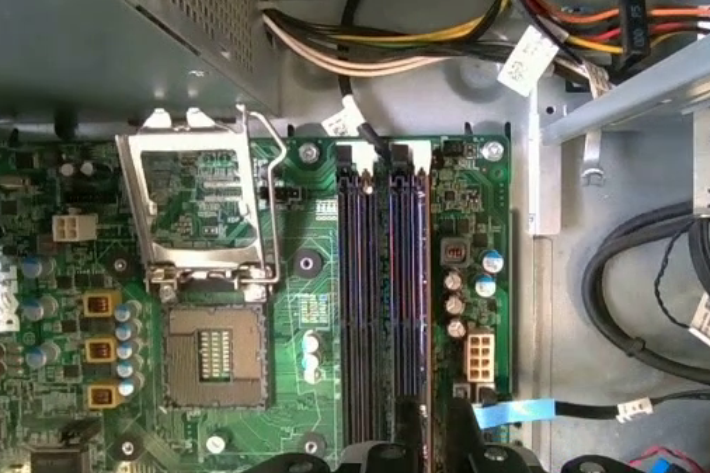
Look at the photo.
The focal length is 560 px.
**I want to know how far the ram at <428, 322> is from the camera.**
~20.8 centimetres

**Before I do anything, I need to know how wide the open processor socket at <213, 347> is.**
~4.1 centimetres

**Estimate the camera's range to the open processor socket at <213, 347>.**
~22.2 centimetres

**what is distance between the open processor socket at <213, 347> and the ram at <428, 322>**
~8.7 centimetres

